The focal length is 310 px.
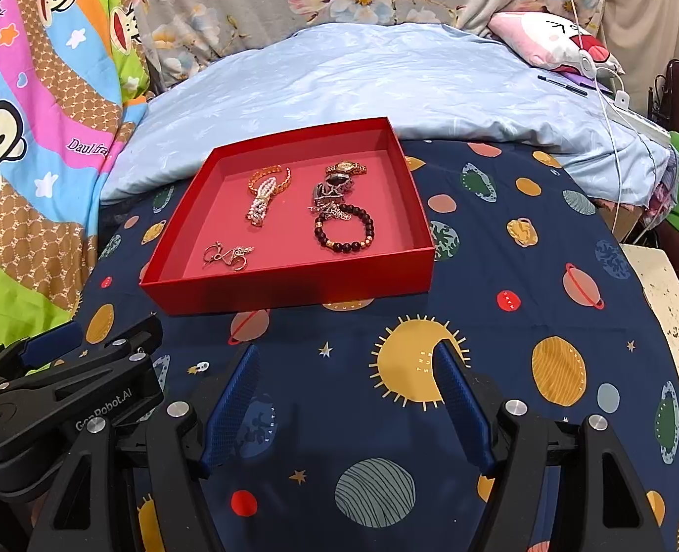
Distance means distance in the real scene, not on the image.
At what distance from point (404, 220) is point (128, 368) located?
26.2cm

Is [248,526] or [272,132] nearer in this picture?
[248,526]

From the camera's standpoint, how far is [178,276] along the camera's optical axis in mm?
284

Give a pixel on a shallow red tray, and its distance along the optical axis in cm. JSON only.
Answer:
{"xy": [294, 284], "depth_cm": 22.5}

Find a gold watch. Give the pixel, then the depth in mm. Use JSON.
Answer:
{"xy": [346, 167], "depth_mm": 347}

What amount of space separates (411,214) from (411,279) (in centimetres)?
7.8

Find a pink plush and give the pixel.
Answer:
(557, 44)

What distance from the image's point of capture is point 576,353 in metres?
0.179

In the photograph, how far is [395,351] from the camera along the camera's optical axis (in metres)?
0.211

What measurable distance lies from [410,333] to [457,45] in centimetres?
97.2

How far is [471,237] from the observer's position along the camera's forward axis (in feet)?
0.875

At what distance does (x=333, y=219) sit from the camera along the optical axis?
12.19 inches

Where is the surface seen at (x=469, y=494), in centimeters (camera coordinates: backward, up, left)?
(-14.1, -13.5, -7.9)

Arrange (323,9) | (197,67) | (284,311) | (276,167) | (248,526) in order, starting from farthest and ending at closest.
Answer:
(197,67)
(323,9)
(276,167)
(284,311)
(248,526)

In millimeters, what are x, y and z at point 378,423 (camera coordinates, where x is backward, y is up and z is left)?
(-183, -96, -25)

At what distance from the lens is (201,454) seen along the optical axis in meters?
0.062

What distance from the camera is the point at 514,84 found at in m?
0.472

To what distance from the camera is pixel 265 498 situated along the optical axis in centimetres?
15.8

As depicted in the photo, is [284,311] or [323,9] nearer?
[284,311]

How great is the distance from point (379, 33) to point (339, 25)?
15.5 cm

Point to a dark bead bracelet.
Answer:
[344, 231]
